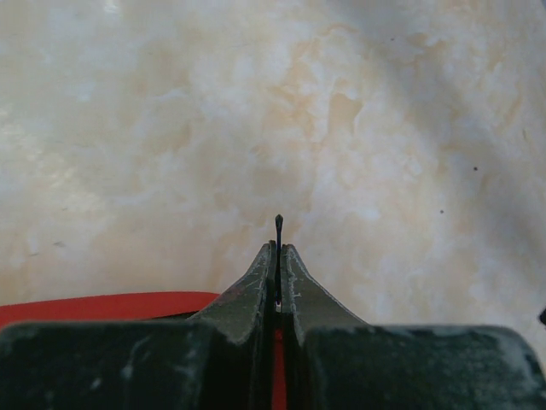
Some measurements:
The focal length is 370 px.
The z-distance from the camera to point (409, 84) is 12 in.
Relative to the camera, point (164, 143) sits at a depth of 9 in.
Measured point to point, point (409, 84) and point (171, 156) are 8 in apart.
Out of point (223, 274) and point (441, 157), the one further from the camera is point (441, 157).
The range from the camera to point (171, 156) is 9 in.
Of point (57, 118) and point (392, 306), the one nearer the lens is point (57, 118).
